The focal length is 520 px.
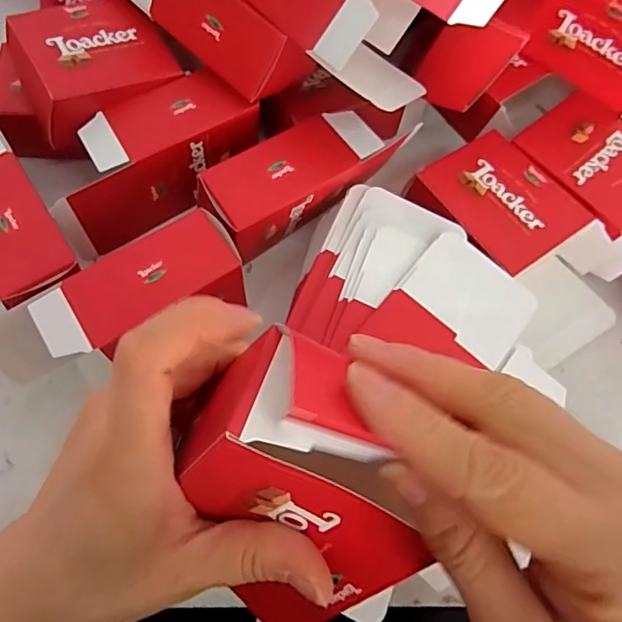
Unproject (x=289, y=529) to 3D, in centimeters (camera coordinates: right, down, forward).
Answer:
(-0.9, 7.3, 18.1)

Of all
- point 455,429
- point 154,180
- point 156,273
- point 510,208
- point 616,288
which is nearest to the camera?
point 455,429

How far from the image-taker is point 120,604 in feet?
0.566

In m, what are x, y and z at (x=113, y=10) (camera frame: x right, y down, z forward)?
(-0.147, -0.225, 0.350)

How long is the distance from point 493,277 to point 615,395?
0.421 feet

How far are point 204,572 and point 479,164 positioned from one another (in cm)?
34.0

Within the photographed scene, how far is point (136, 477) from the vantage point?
15.9cm

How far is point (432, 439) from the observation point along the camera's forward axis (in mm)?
146

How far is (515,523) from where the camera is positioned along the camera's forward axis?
138mm

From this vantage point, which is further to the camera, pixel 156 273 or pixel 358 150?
pixel 358 150

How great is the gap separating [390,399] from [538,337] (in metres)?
0.296

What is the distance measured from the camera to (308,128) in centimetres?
36.0

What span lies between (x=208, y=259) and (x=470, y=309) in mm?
176

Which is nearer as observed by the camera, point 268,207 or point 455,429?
point 455,429

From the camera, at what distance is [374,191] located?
1.241 feet

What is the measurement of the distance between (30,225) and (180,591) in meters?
0.239

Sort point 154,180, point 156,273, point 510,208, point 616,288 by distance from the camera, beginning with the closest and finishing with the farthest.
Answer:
point 156,273 → point 154,180 → point 510,208 → point 616,288

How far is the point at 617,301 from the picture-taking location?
43.0cm

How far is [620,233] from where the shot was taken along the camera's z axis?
400 millimetres

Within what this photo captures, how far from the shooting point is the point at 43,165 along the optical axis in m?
0.407

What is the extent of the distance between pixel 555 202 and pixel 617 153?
0.068 m

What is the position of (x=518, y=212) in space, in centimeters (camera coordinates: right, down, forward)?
(14.5, -7.3, 39.0)
